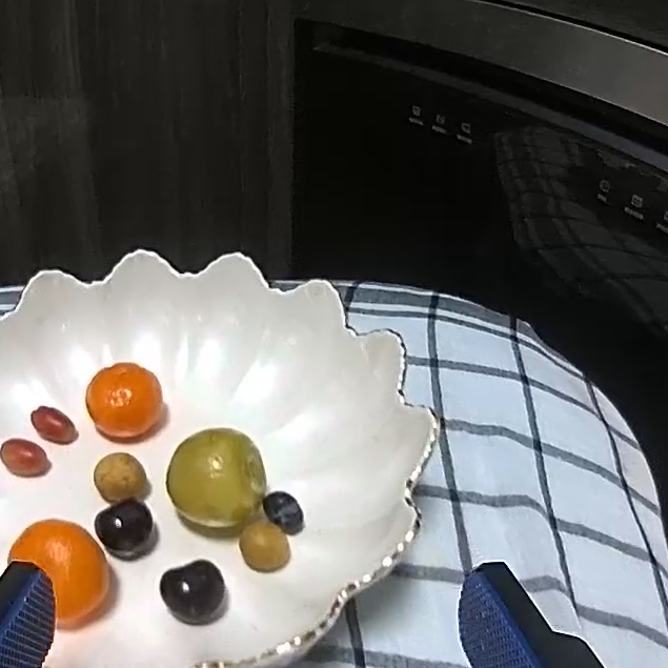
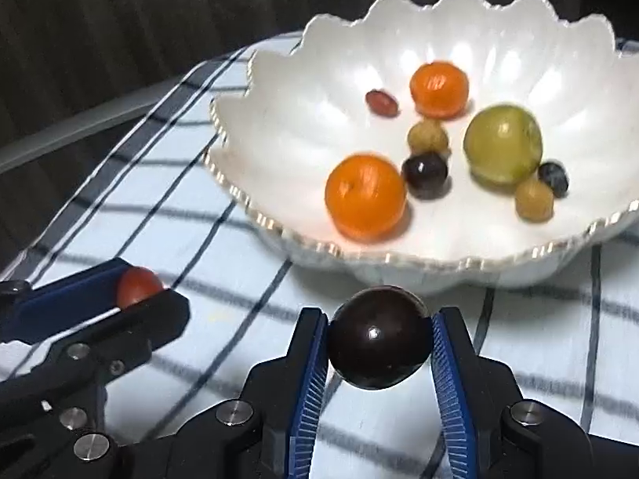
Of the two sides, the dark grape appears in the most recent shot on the right.
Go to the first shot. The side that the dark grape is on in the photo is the left.
